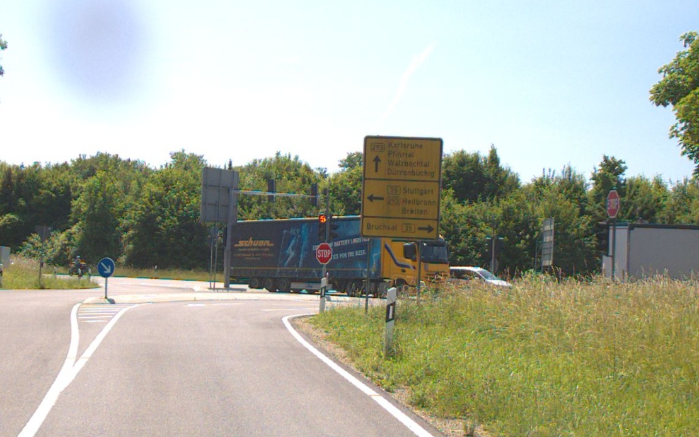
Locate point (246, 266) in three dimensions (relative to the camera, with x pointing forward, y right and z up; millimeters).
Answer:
(60815, -6193, -2726)

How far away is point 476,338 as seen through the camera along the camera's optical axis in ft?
58.3

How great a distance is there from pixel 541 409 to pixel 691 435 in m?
1.42

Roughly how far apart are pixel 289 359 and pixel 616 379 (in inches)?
178

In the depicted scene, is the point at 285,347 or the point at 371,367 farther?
the point at 285,347

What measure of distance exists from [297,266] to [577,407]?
46950 mm

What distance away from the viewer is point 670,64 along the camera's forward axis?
79.6 feet

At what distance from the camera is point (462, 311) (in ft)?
70.2

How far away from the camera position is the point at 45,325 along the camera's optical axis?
1944 cm

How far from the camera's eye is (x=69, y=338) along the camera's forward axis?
16587 millimetres

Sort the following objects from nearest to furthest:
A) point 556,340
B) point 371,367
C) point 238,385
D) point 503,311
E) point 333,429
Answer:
point 333,429, point 238,385, point 371,367, point 556,340, point 503,311

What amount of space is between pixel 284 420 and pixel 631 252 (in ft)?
151

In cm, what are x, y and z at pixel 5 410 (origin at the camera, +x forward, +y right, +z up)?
(921, -319, -170)

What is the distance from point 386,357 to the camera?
14657mm

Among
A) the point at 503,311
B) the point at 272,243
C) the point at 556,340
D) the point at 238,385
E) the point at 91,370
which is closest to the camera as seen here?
the point at 238,385

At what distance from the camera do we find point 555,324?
638 inches

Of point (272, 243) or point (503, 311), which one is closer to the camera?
point (503, 311)

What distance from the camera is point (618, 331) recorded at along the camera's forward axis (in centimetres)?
1359

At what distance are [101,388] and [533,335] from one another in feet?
25.9

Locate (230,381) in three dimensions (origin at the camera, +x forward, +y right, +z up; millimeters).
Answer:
(11561, -1367, -1783)

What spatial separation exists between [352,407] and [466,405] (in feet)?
4.14

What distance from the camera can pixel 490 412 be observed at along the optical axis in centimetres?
990

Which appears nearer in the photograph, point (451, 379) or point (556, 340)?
point (451, 379)
